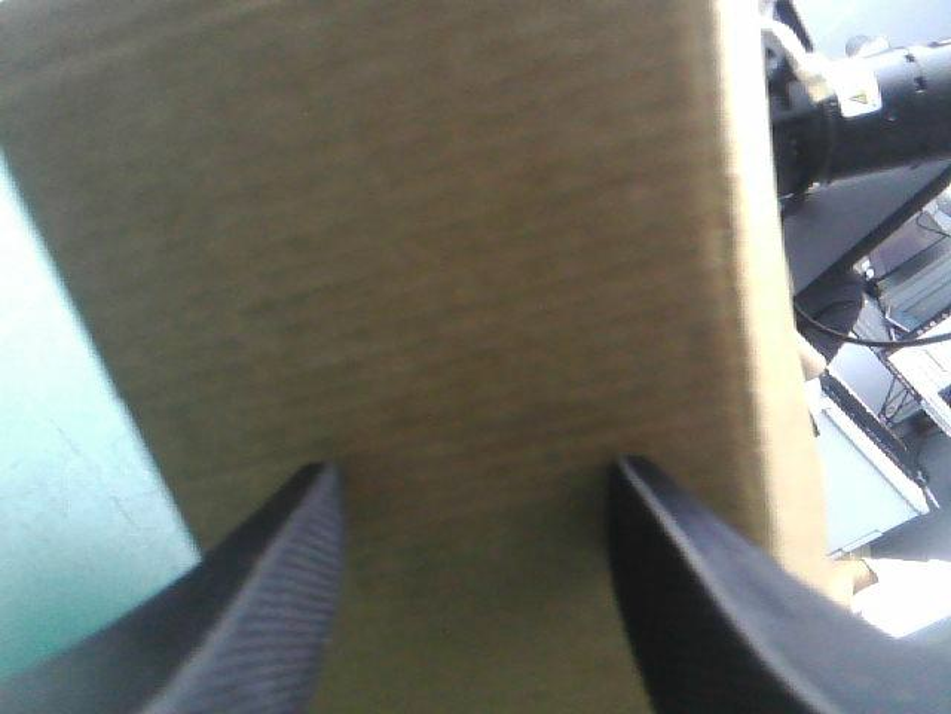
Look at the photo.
Q: which direction should the robot hand go, and how much, to face the board at pixel <446, 223> straight on
A rough figure will do.
A: left by 0.01 meters, up by 0.05 meters
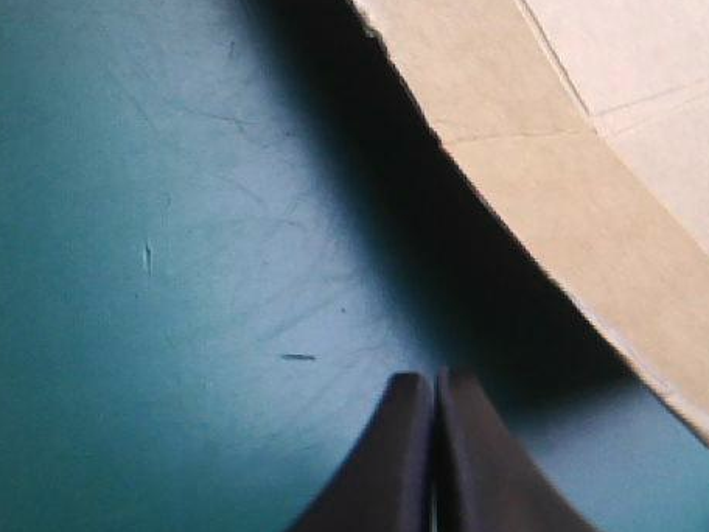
Q: which direction should the robot hand go, and how much, to face the box at pixel <683, 125> straight on
A rough figure will do.
A: right by 0.09 meters, up by 0.01 meters
